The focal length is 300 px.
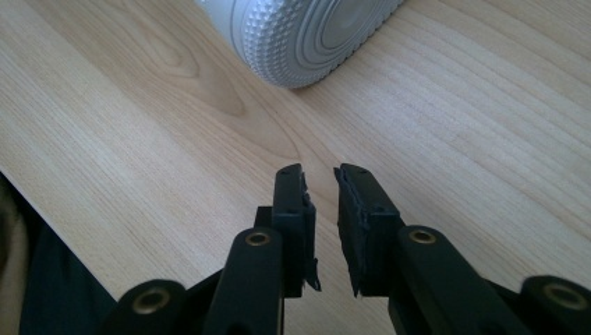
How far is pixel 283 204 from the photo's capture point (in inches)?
3.08

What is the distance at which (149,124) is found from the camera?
6.76 inches

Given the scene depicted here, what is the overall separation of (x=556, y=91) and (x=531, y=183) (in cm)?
4.9

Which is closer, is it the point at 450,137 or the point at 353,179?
the point at 353,179

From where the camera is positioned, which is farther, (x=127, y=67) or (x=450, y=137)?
(x=127, y=67)

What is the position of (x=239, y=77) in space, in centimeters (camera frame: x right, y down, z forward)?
(-3.1, -5.0, 17.0)

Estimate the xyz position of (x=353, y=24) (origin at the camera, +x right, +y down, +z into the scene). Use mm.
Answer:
(25, -62, 131)

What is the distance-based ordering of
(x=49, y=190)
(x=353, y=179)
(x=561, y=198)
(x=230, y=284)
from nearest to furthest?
(x=230, y=284) < (x=353, y=179) < (x=561, y=198) < (x=49, y=190)

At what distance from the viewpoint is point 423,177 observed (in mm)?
151

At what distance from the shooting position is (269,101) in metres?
0.166

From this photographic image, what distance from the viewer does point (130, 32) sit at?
182 millimetres

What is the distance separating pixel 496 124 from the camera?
0.494 feet

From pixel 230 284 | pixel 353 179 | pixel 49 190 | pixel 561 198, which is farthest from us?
pixel 49 190

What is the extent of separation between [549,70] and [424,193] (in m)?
0.089

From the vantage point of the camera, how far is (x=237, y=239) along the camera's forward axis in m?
0.069

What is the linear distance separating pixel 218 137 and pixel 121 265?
0.281ft

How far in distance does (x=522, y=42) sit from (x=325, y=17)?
115 millimetres

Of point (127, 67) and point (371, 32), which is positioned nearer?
point (371, 32)

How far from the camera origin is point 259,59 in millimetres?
115

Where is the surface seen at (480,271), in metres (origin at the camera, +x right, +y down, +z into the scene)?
(0.087, 0.049, 0.142)

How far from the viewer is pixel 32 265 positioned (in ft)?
0.775

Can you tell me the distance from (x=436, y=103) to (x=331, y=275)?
10.2cm

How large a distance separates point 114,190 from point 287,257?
136 mm
